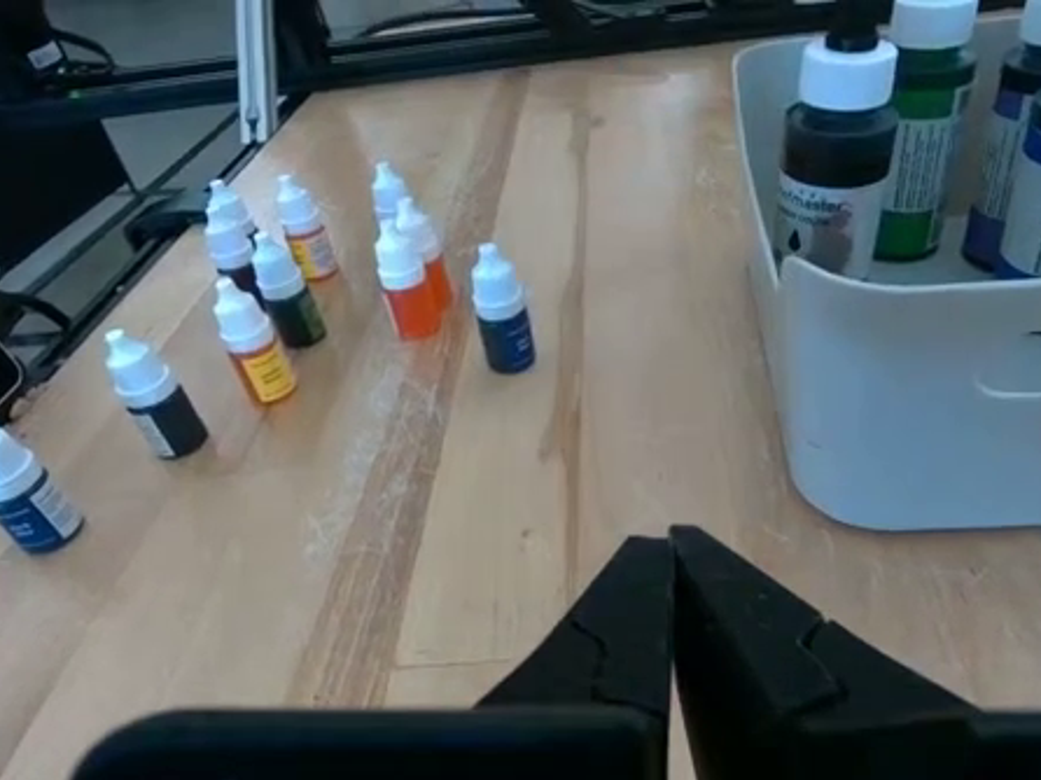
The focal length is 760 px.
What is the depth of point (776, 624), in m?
0.074
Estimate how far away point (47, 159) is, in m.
2.562
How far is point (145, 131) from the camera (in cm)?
304.3
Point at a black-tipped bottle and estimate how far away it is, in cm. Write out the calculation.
Pixel: (841, 117)
Endpoints: (784, 127), (893, 145)
Span in the image = √((893 - 784)² + (145 - 127)²) = 110 px
Actual span ≈ 3.3 cm
Distance = focal length · actual span / span in the image = 760 · 3.3 / 110 = 22.8 cm
